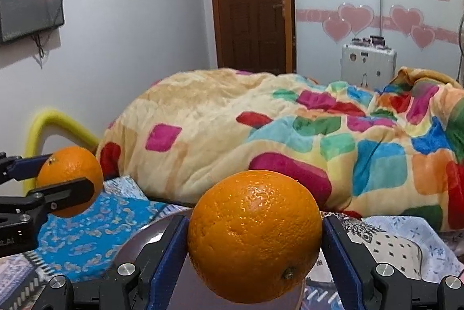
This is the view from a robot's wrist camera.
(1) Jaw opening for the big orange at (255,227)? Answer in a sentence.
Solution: The real width of the big orange at (255,227) is roughly 0.056 m.
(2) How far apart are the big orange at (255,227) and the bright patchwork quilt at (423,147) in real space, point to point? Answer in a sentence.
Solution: Measured point to point, the big orange at (255,227) and the bright patchwork quilt at (423,147) are 0.561 m apart.
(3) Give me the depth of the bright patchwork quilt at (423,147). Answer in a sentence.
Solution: Relative to the camera, the bright patchwork quilt at (423,147) sits at a depth of 0.484 m.
